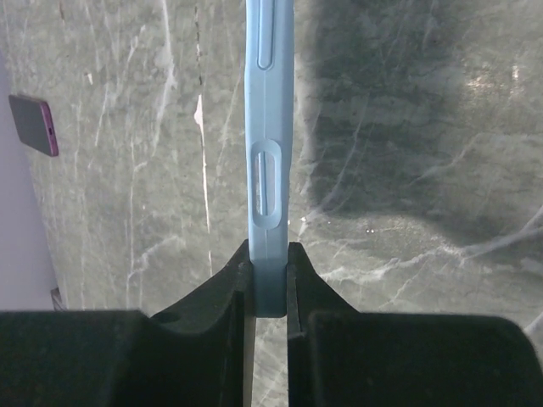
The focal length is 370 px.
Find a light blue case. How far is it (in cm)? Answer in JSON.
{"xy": [272, 29], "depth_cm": 9.1}
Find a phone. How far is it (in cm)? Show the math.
Position in the image: (30, 109)
Endpoints: (27, 97), (41, 152)
Size in pixels = √((41 - 27)² + (152 - 97)²) = 57 px
True size ≈ 7.3 cm
Depth = focal length × true size / size in pixels = 370 × 7.3 / 57 = 47.4 cm
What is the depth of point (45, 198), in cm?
58.6
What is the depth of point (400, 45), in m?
0.144
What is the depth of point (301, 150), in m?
0.192
